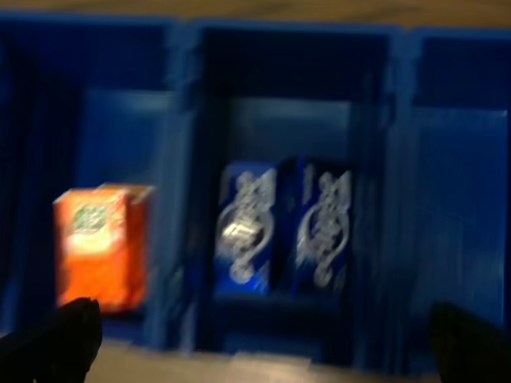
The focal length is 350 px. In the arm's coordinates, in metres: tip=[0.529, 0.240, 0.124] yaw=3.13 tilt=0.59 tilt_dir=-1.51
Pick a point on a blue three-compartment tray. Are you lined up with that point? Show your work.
Blue three-compartment tray: pixel (118, 99)
Spot straight below the gripper: (278, 264)
Gap right in the picture ≈ -0.109 m
Gap up in the picture ≈ 0.104 m
Picture right, in the arm's axes = (cos(yaw), sin(yaw)) = (cos(3.13), sin(3.13)) = (-1.000, 0.012)
Picture up, in the arm's axes = (-sin(yaw), cos(yaw)) = (-0.012, -1.000)
Move = gap right × picture right + gap up × picture up = -0.109 × (-1.000, 0.012) + 0.104 × (-0.012, -1.000) = (0.108, -0.105) m
New position = tip + move = (0.529, 0.240) + (0.108, -0.105) = (0.637, 0.135) m
Length of the move = √(0.108² + (-0.105)²) = 0.151 m
Lined up (within 0.02 m)? 0.151 ≥ 0.02, so no
